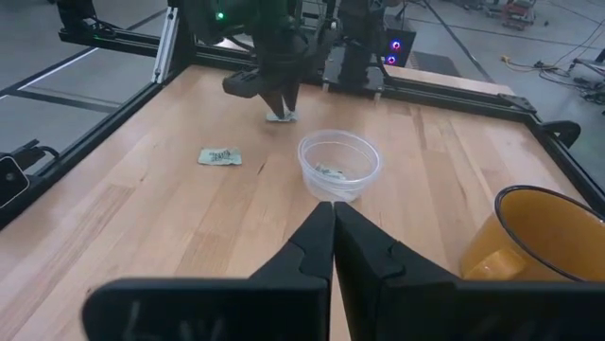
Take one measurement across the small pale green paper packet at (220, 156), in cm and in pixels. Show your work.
Real size ≈ 5.7 cm
Opposite edges: (198, 157), (240, 156)
Size in the image = √((240 - 198)² + (157 - 156)²) = 42 px
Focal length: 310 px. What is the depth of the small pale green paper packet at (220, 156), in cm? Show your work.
Depth = focal length · real size / size in the image = 310 · 5.7 / 42 = 42.1 cm
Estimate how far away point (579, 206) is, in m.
0.30
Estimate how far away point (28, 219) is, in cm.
32.2
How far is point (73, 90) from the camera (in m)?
2.09
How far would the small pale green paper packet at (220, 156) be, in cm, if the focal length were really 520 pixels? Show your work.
Depth = focal length · real size / size in the image = 520 · 5.7 / 42 = 70.6 cm
